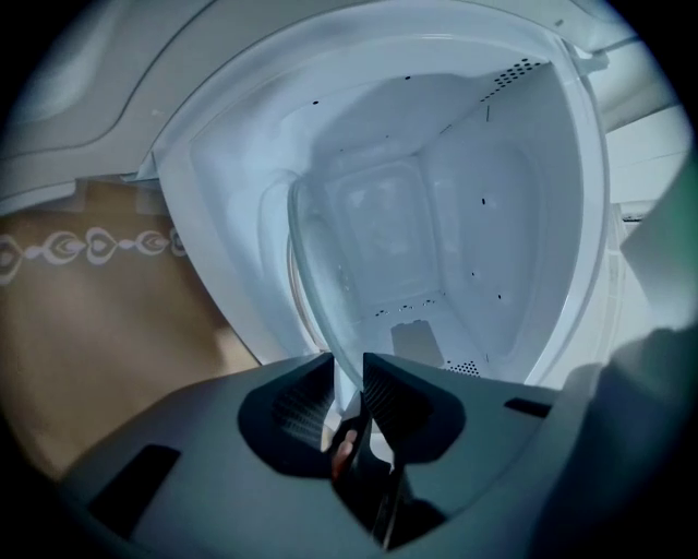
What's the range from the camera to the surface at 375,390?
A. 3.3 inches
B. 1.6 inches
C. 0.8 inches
A

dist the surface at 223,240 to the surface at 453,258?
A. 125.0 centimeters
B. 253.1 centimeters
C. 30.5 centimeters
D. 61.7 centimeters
C

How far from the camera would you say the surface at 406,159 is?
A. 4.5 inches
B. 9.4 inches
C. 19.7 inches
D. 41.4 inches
B

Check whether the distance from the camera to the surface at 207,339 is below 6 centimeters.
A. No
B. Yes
A

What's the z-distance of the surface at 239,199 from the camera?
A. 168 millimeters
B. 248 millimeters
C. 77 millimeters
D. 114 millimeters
C

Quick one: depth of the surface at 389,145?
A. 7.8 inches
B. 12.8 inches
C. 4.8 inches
A

